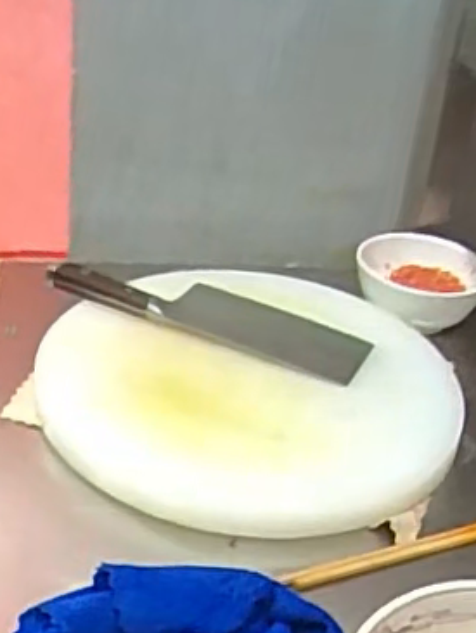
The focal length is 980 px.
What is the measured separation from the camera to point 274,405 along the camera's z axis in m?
0.851

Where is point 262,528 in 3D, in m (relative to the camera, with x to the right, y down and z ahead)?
(0.018, 0.159, 0.725)

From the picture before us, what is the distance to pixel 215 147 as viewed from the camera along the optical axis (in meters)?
1.094

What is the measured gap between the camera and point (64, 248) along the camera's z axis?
118.6 cm

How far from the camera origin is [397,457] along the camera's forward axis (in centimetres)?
77.5

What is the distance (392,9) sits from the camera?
976mm

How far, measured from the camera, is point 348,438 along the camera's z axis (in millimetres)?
809

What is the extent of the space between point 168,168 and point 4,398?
360mm

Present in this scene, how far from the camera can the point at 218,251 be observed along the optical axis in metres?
1.168

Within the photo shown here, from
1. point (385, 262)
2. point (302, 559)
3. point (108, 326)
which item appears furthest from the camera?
point (385, 262)

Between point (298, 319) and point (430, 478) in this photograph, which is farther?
point (298, 319)

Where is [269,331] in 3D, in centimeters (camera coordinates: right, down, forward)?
(3.0, 1.4, 93.7)

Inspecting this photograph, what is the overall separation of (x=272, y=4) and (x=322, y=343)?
0.332 metres

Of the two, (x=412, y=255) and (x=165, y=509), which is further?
(x=412, y=255)

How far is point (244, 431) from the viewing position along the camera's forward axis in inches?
32.57

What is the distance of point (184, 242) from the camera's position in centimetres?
116.3

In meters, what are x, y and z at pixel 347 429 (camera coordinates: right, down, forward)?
(0.092, 0.096, 0.820)

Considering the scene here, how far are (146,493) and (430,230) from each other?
1.626ft

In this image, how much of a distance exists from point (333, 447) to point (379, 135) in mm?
409

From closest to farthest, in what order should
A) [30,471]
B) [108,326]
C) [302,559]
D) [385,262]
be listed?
[302,559], [30,471], [108,326], [385,262]

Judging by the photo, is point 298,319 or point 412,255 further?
point 412,255

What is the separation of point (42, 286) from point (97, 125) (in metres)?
0.222

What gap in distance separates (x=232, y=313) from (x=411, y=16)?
0.341 metres
